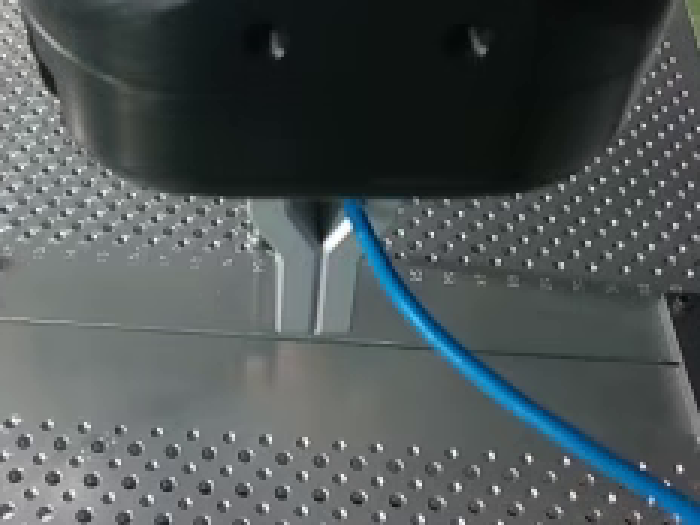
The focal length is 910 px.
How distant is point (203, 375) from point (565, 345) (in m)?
0.214

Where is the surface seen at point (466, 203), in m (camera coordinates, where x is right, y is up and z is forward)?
(0.077, 0.040, 0.630)

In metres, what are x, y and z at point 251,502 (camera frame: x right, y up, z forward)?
(-0.050, -0.124, 0.470)

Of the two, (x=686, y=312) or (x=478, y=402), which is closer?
(x=478, y=402)

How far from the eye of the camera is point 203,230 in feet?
1.934

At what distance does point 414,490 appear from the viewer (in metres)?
0.485

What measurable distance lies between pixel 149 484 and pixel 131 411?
0.046 meters

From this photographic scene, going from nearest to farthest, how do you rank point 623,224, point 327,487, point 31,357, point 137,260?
point 327,487 < point 31,357 < point 137,260 < point 623,224

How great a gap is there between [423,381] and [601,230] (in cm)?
17.7

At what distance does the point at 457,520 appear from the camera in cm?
47.7

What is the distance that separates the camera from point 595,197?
646 mm

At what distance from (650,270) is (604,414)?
0.392 ft

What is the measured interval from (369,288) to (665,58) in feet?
1.130

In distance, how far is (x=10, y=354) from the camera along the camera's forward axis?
51.2 centimetres

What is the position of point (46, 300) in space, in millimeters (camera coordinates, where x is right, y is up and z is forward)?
(-183, -23, 539)

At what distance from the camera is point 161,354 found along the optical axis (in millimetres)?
523

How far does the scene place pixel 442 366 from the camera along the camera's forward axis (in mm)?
540

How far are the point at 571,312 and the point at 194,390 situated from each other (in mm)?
235

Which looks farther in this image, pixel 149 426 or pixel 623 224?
pixel 623 224

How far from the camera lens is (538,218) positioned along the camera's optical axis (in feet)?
2.059

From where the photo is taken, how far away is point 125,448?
0.481 m

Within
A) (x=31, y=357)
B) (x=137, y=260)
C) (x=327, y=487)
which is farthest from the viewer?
(x=137, y=260)
